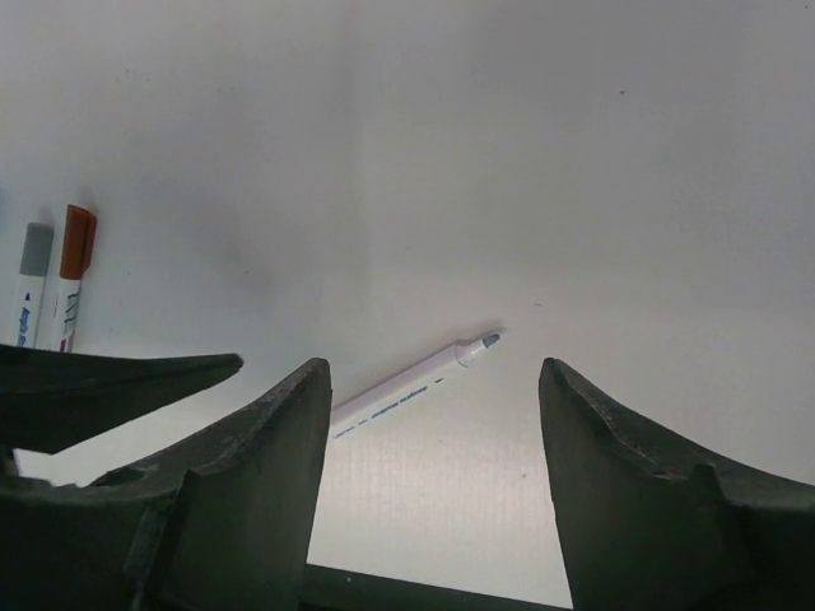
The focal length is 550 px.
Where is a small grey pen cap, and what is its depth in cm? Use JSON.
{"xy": [41, 232], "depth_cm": 31.8}
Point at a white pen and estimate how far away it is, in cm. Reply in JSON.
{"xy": [22, 330], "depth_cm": 33.2}
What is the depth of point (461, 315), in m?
0.25
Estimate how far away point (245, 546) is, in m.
0.08
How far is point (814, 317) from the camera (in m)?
0.21
